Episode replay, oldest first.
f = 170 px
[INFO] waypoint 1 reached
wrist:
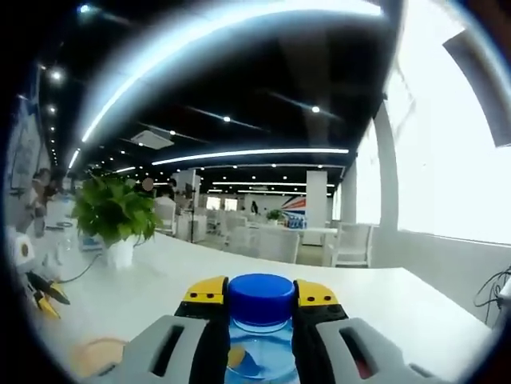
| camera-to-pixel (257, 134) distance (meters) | 3.52 |
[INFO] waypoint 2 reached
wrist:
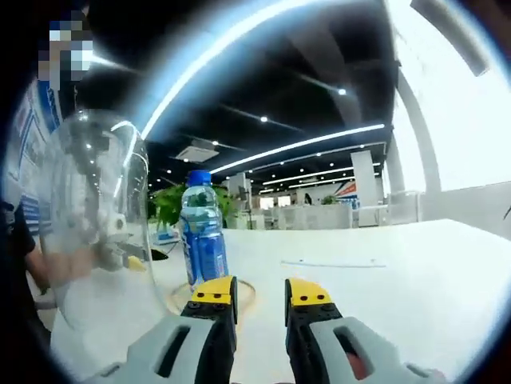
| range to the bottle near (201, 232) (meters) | 0.23 |
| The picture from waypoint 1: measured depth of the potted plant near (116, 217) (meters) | 0.37 |
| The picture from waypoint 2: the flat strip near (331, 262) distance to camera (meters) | 0.40 |
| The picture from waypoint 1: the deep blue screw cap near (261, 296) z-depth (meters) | 0.08 |
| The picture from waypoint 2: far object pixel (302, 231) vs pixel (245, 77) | pixel (245, 77) |
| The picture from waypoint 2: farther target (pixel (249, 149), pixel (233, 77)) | pixel (249, 149) |
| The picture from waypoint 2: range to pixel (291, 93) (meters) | 2.55 |
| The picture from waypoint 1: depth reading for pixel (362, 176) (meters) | 3.22 |
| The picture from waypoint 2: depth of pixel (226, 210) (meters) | 0.73 |
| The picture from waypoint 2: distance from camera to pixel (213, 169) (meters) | 5.23 |
